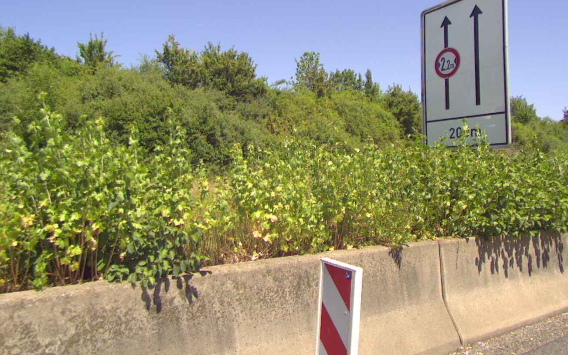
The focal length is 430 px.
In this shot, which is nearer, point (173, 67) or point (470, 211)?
point (470, 211)

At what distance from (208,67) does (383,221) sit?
30.1 metres

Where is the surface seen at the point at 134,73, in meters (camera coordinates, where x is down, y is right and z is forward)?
(-7.25, -10.87, 30.01)

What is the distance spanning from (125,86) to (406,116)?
26.7 metres

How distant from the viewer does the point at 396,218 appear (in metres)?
3.57

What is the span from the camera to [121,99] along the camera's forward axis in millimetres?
24716

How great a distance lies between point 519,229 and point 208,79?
29241mm

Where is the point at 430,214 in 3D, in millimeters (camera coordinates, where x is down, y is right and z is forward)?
(331, 1344, 4125)

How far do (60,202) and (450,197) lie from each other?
3426mm

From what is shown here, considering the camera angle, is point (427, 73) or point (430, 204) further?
point (427, 73)

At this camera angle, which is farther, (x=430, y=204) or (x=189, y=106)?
(x=189, y=106)

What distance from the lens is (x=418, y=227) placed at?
3.91m

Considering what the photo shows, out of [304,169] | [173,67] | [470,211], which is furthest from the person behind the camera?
[173,67]

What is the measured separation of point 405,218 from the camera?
361 cm

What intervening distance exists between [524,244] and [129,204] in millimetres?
4398

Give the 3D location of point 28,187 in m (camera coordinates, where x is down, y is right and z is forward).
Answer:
(0.05, -1.35, 2.17)

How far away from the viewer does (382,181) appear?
4022 mm

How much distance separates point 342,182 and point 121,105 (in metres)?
23.7

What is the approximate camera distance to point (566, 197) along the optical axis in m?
5.33

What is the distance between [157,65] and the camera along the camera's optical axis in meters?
31.1

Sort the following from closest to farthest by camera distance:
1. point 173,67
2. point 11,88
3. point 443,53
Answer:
point 443,53, point 11,88, point 173,67

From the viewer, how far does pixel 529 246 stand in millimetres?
4671

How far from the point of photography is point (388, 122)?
132ft
